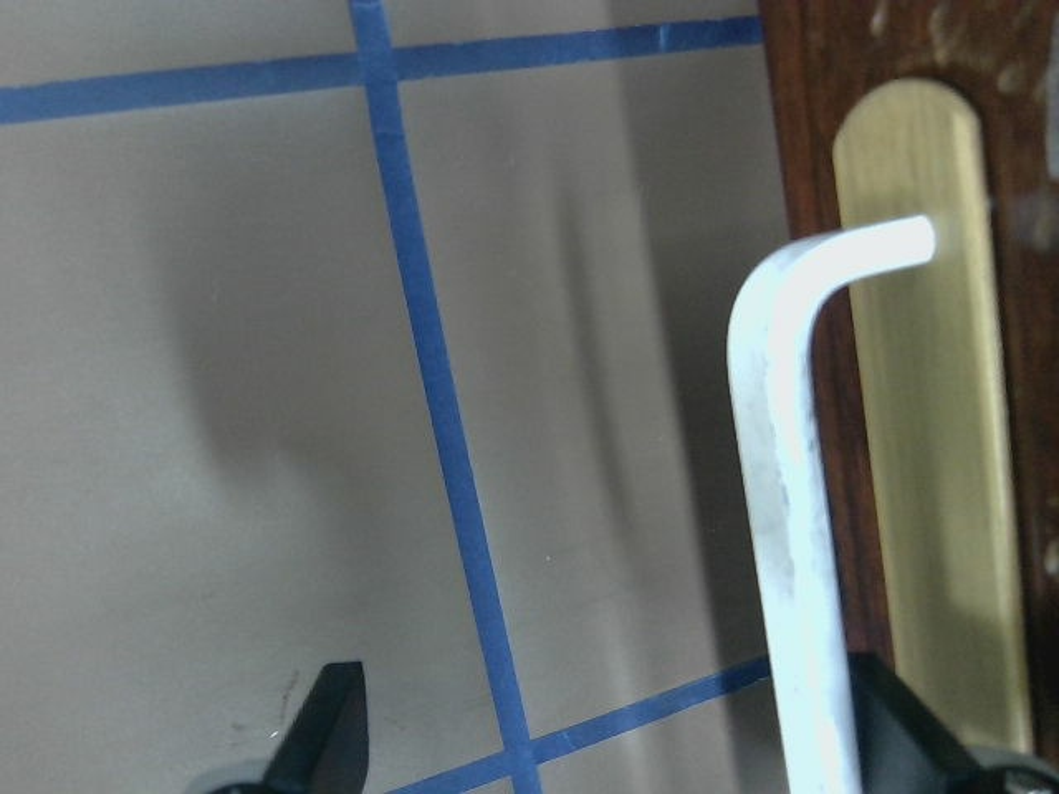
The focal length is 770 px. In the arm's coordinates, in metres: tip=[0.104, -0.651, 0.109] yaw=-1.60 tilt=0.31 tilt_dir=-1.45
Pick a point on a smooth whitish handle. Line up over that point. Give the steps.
Smooth whitish handle: at (781, 298)
Going straight down, the gripper lands at: (478, 551)
Offset right in the picture: about 0.025 m
Offset up in the picture: about 0.076 m
Picture right, in the arm's axes = (cos(yaw), sin(yaw)) = (cos(-1.60), sin(-1.60)) = (-0.029, -1.000)
Picture up, in the arm's axes = (-sin(yaw), cos(yaw)) = (1.000, -0.029)
Move = offset right * picture right + offset up * picture up = 0.025 * (-0.029, -1.000) + 0.076 * (1.000, -0.029) = (0.075, -0.027) m
Target = tip + move = (0.104, -0.651) + (0.075, -0.027) = (0.179, -0.678) m
Length of the move = sqrt(0.075^2 + (-0.027)^2) = 0.080 m
Lined up before the move (within 0.02 m)? 0.080 >= 0.02, so no
